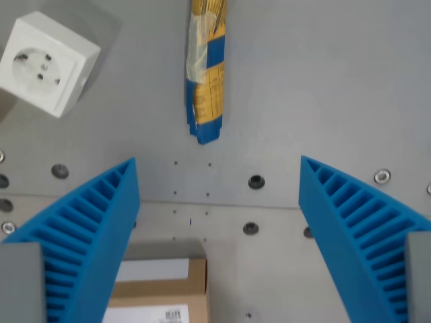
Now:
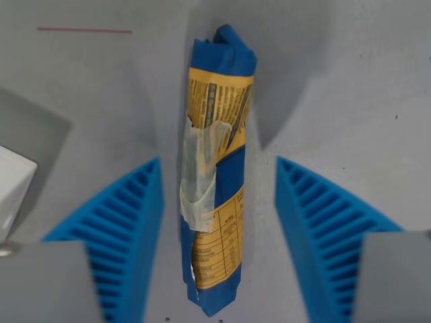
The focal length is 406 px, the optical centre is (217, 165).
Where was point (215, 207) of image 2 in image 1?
[206, 68]
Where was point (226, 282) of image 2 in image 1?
[213, 122]
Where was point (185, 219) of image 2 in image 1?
[189, 78]
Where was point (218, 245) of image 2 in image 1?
[208, 94]
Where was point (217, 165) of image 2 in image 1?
[208, 42]
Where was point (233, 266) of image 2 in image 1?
[217, 113]
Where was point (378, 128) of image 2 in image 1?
[304, 28]
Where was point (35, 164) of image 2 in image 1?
[100, 48]
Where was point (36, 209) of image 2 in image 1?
[97, 80]
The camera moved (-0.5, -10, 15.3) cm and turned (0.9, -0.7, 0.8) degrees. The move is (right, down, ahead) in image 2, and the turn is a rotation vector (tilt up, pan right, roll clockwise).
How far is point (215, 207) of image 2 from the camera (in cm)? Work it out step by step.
Same point in image 1: (206, 68)
Lens distortion: small
Without the rotation = (206, 68) rotated by (-0.9, 0.7, -0.8) degrees = (210, 75)
Parallax in y = 75 − 207 = -132 px
Pixels from centre = 75 − 165 = -90 px
Depth = (focal length × move down − pixels from centre × move ahead) / parallax = (406 × (-10) − (-90) × 15.3) / (-132) = (-4060 − (-1377)) / (-132) = -2683 / (-132) = 20.3 cm
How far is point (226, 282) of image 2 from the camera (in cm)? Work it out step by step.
Same point in image 1: (213, 122)
Lens distortion: small
Without the rotation = (213, 122) rotated by (-0.9, 0.7, -0.8) degrees = (217, 128)
Parallax in y = 128 − 282 = -154 px
Pixels from centre = 128 − 165 = -37 px
Depth = (focal length × move down − pixels from centre × move ahead) / parallax = (406 × (-10) − (-37) × 15.3) / (-154) = (-4060 − (-566.1)) / (-154) = -3493.9 / (-154) = 22.7 cm
